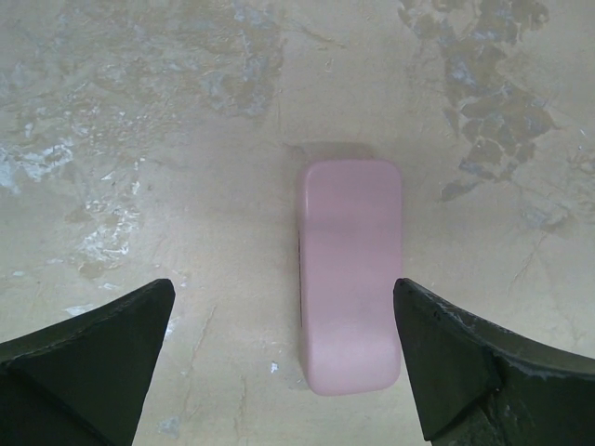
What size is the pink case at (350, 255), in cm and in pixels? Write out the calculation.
Real size ≈ 16.0 cm
Opposite edges: (350, 160), (350, 393)
Apparent size = 393 - 160 = 233 px
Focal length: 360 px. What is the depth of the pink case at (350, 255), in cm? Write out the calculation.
Distance from the camera = focal length × real size / apparent size = 360 × 16.0 / 233 = 24.7 cm
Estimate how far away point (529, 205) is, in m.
0.30
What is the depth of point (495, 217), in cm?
29.2
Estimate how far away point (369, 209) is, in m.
0.24
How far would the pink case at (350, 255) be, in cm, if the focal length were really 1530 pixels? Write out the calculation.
Distance from the camera = focal length × real size / apparent size = 1530 × 16.0 / 233 = 105.1 cm
